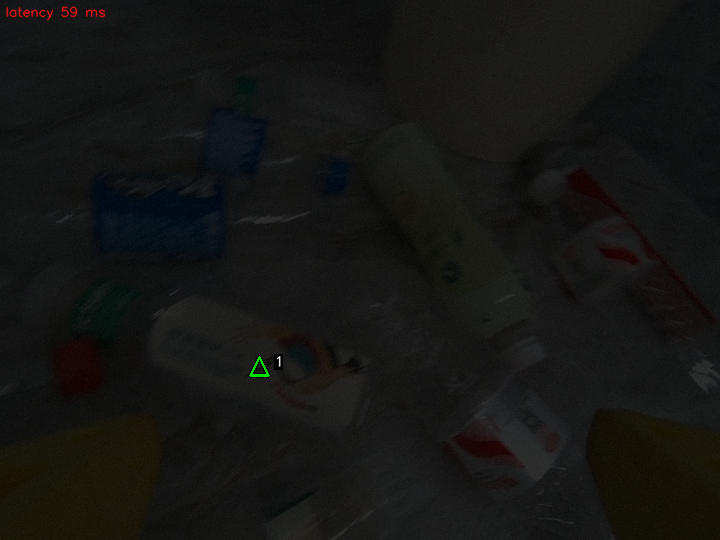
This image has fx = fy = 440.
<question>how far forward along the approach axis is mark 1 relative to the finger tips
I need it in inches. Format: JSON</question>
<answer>{"result_in": 4.7}</answer>
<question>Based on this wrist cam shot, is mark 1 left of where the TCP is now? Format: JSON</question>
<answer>{"result": true}</answer>
